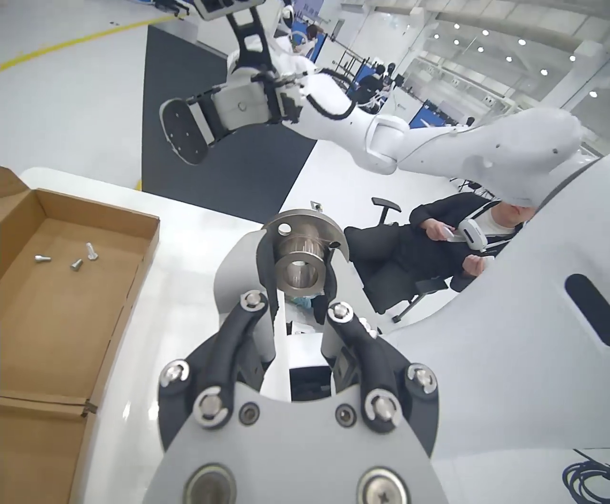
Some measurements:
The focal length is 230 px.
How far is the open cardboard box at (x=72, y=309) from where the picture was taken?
Close to 34.0 cm.

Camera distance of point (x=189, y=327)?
That's 40.6 cm.

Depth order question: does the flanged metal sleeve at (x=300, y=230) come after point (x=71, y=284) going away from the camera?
nope

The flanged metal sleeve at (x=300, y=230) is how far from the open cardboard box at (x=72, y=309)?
roughly 43.1 cm

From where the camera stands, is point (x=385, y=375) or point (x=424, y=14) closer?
It looks like point (x=385, y=375) is nearer.

